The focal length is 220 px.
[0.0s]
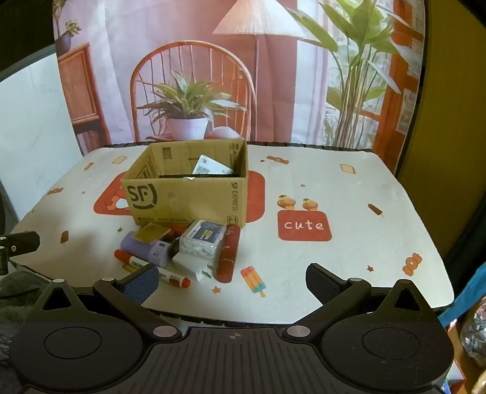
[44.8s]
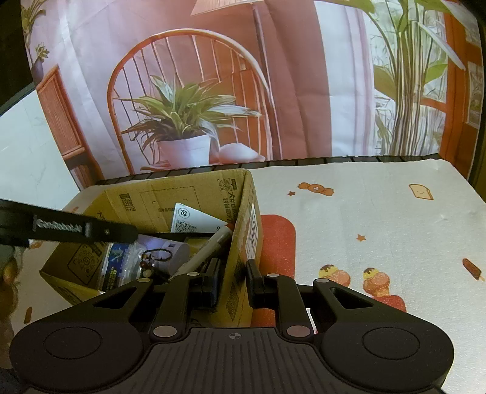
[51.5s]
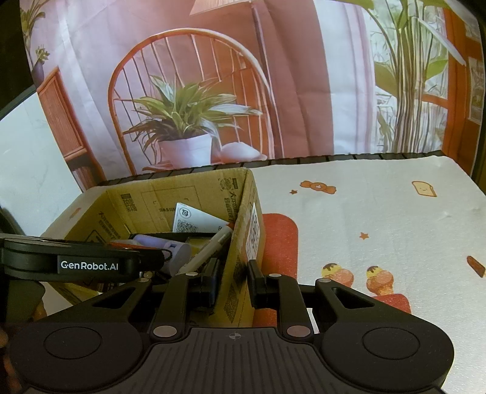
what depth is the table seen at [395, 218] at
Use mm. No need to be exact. 254 mm
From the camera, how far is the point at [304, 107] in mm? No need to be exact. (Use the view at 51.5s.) 394 mm
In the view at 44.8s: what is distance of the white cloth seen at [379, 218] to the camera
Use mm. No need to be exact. 271 mm
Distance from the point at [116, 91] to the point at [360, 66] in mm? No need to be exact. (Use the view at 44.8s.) 542 mm
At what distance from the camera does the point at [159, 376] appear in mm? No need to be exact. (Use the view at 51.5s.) 39 mm
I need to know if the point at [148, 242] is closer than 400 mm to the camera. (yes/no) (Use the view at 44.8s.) yes
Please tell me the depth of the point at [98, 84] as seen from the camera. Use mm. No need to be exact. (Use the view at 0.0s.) 612 mm
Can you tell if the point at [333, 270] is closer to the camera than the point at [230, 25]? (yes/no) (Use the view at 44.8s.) yes
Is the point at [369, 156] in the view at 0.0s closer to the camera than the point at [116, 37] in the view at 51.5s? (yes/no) no
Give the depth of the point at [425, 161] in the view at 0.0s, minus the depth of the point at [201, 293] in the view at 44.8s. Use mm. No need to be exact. 404 mm
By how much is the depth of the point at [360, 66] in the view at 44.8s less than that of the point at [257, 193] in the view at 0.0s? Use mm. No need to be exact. 170 mm
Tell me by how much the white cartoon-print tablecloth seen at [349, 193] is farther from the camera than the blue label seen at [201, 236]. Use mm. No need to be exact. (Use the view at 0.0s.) 132 mm
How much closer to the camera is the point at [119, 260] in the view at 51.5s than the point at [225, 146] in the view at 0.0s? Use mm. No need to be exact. 302 mm
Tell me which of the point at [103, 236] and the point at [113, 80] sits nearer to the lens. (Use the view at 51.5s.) the point at [103, 236]
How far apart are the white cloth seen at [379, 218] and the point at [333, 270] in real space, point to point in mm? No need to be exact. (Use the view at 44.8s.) 115 mm
